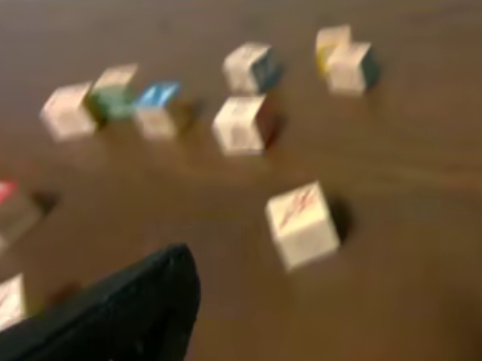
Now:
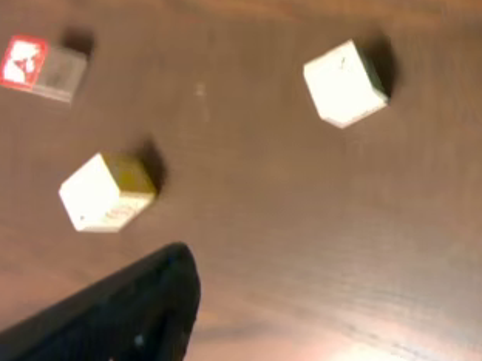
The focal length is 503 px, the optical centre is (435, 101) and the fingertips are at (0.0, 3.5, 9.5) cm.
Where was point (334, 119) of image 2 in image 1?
[285, 252]
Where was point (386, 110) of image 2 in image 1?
[335, 256]
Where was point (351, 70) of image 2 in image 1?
[312, 201]
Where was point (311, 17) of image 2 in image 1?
[279, 185]
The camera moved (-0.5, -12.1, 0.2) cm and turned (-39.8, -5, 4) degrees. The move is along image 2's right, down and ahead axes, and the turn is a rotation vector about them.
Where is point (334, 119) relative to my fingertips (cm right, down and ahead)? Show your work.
Same point in image 1: (285, 252)
Lens distortion: small
Without the rotation = (285, 252) rotated by (39.8, 5, -4) degrees = (327, -104)
Disparity in y = -104 - 119 = -223 px
Pixels from centre = -104 - 101 = -205 px
Depth = (focal length · move down - pixels from centre · move ahead) / disparity = (503 · (-12.1) - (-205) · 0.2) / (-223) = (-6086.3 - (-41)) / (-223) = -6045.3 / (-223) = 27.1 cm
Right of the camera = (x - centre x) · depth / focal length = (334 - 435) · 27.1 / 503 = -5.4 cm
Down from the camera = (y - centre y) · depth / focal length = (119 - 101) · 27.1 / 503 = 1.0 cm
Offset = (right, down, depth) - fingertips = (-5.4, 1.0, 27.1) - (0.0, 3.5, 9.5) = (-5.4, -2.5, 17.6) cm
Between the fingers? no
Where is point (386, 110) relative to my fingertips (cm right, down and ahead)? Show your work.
Same point in image 1: (335, 256)
Lens distortion: small
Without the rotation = (335, 256) rotated by (39.8, 5, -4) degrees = (378, -103)
Disparity in y = -103 - 110 = -213 px
Pixels from centre = -103 - 101 = -204 px
Depth = (focal length · move down - pixels from centre · move ahead) / disparity = (503 · (-12.1) - (-204) · 0.2) / (-213) = (-6086.3 - (-40.8)) / (-213) = -6045.5 / (-213) = 28.4 cm
Right of the camera = (x - centre x) · depth / focal length = (386 - 435) · 28.4 / 503 = -2.8 cm
Down from the camera = (y - centre y) · depth / focal length = (110 - 101) · 28.4 / 503 = 0.5 cm
Offset = (right, down, depth) - fingertips = (-2.8, 0.5, 28.4) - (0.0, 3.5, 9.5) = (-2.8, -3.0, 18.9) cm
Between the fingers? no
